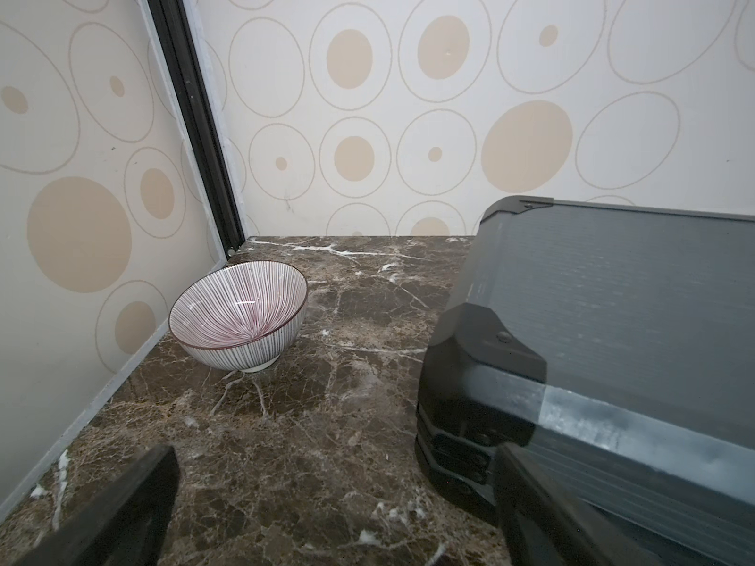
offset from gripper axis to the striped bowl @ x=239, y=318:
Left 9.2 centimetres / down 8.1 centimetres.
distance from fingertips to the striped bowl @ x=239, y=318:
23.5 centimetres.
